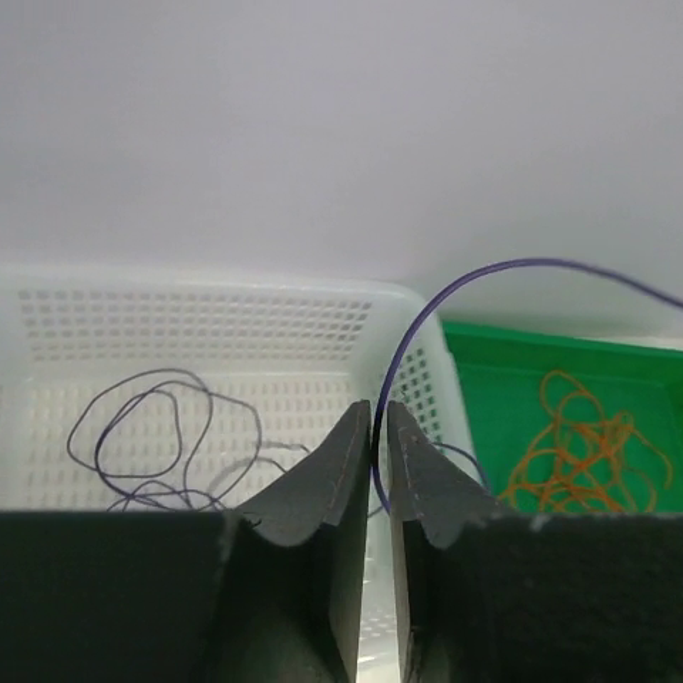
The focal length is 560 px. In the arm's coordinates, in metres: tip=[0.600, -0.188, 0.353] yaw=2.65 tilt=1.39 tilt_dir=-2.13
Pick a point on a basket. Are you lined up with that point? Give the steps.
Basket: at (24, 342)
Where the gripper would land if it went straight down: (230, 563)
Gap right in the picture ~ -0.165 m
Gap up in the picture ~ 0.135 m
Picture right, in the arm's axes = (cos(yaw), sin(yaw)) = (cos(2.65), sin(2.65)) = (-0.882, 0.472)
Picture up, in the arm's axes = (-sin(yaw), cos(yaw)) = (-0.472, -0.882)
Move = gap right * picture right + gap up * picture up = -0.165 * (-0.882, 0.472) + 0.135 * (-0.472, -0.882) = (0.082, -0.197) m
Target = tip + move = (0.600, -0.188) + (0.082, -0.197) = (0.682, -0.385) m
Distance to move = sqrt(0.082**2 + (-0.197)**2) = 0.213 m
Lined up (within 0.02 m)? 0.213 >= 0.02, so no
